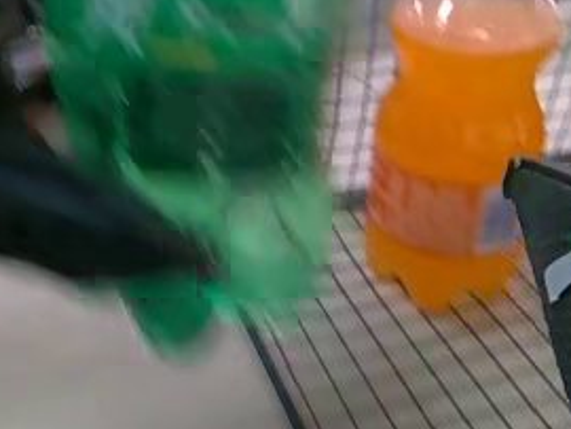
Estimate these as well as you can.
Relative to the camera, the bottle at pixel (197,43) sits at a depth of 15 cm.
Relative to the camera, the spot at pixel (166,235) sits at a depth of 16 cm.
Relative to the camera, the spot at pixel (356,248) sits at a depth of 37 cm.
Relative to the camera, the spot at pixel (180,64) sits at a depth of 16 cm.
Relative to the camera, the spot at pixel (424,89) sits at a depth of 30 cm.
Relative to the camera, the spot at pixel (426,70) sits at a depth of 29 cm.
